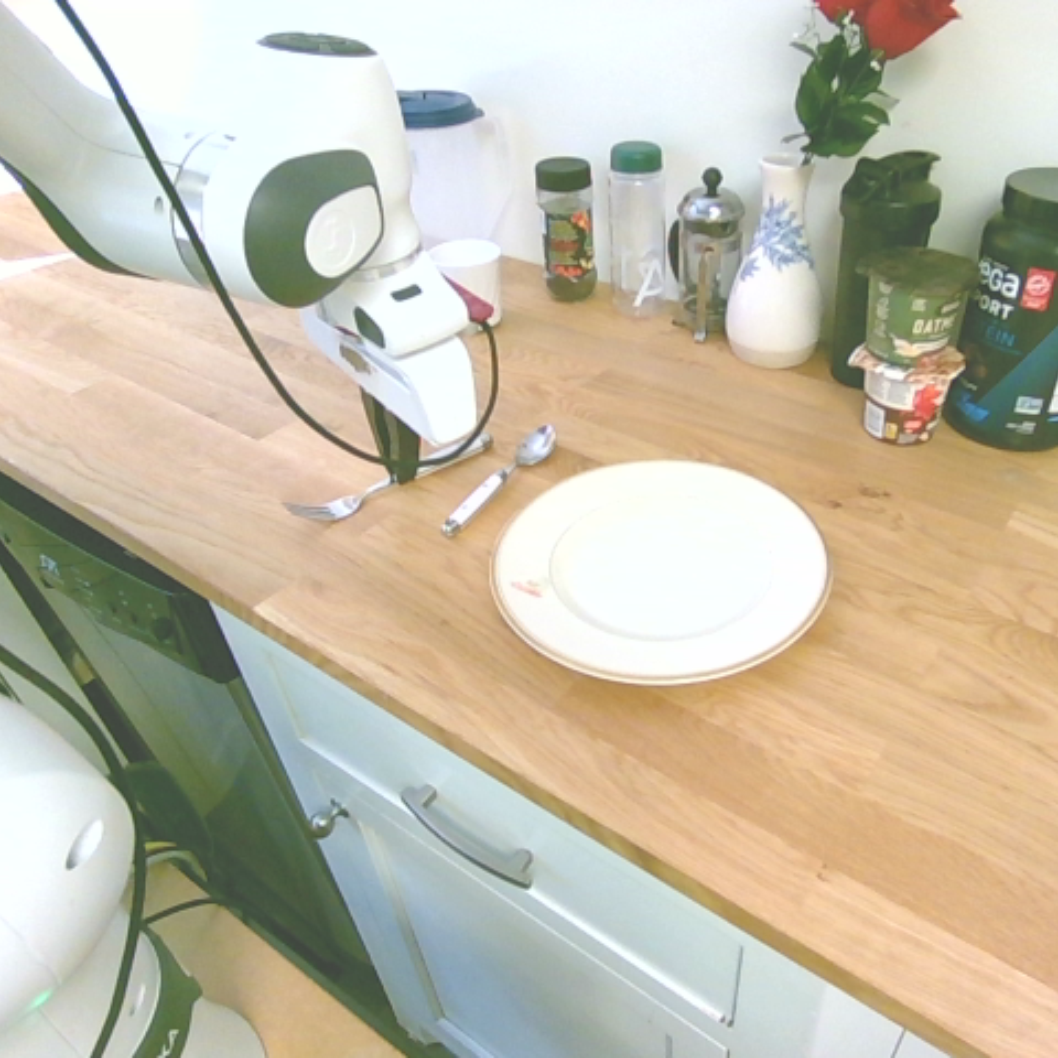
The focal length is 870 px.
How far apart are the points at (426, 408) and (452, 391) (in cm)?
2.3
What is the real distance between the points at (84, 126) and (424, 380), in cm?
22.9
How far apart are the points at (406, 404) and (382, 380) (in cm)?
3.2
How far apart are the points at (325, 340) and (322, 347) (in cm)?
1.2
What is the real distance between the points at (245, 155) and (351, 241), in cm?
6.9
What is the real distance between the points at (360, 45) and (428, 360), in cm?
19.2
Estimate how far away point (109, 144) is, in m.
0.483
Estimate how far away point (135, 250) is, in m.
0.498
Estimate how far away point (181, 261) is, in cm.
49.3
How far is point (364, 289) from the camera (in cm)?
59.0
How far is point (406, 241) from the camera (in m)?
0.597
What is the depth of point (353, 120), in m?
0.519
